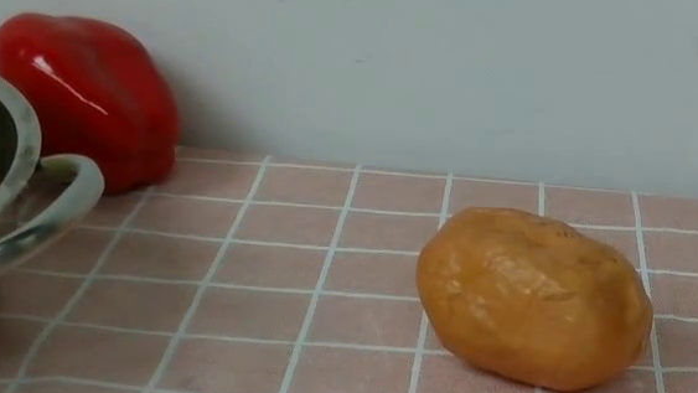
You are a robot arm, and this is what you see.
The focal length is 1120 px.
**Question:** What depth does the camera see the surface at (485,68) at in mm? Digits only.
**Answer:** 530

**Question:** How much distance lies between the surface at (417,92) and the surface at (187,205), point to point in mm? Digits only.
**Answer:** 119

**Question:** please estimate depth for the surface at (239,299)
[mm] Digits only.
**Answer:** 454

**Question:** What distance separates the surface at (259,118) from the camera in mm? Digits only.
**Answer:** 570

**Question:** Work out how far the surface at (378,262) is from the camera's viewpoint. [mm] Digits only.
**Answer:** 475

**Question:** What's the straight distance from the surface at (259,118) over to the surface at (378,262) in mm? Digits only.
**Answer:** 128

**Question:** How far is the surface at (485,68) from the surface at (239,299) in mm? Digits only.
**Answer:** 165

**Question:** Estimate depth: the surface at (605,207). [mm] Digits only.
**Answer:** 514

